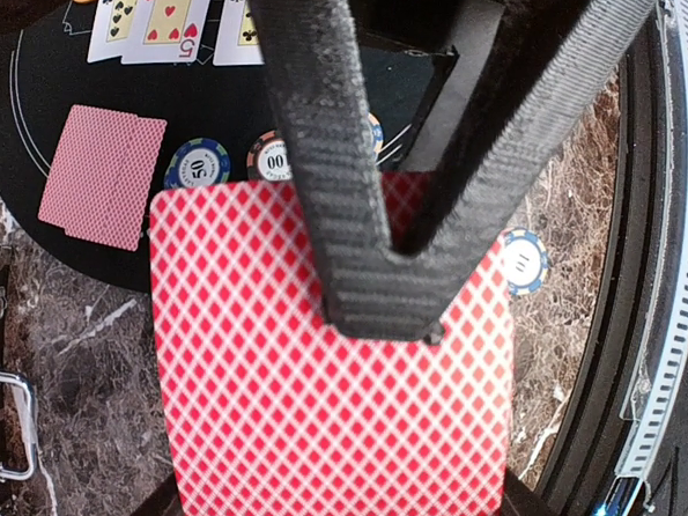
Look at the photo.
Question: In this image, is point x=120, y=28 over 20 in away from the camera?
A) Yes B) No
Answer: B) No

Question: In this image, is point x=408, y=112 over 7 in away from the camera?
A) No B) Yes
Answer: B) Yes

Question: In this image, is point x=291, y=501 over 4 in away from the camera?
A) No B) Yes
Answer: A) No

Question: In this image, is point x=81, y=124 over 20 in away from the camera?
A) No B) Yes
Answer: A) No

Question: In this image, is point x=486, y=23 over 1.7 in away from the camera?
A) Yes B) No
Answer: A) Yes

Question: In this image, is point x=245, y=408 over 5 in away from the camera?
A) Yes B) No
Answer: B) No

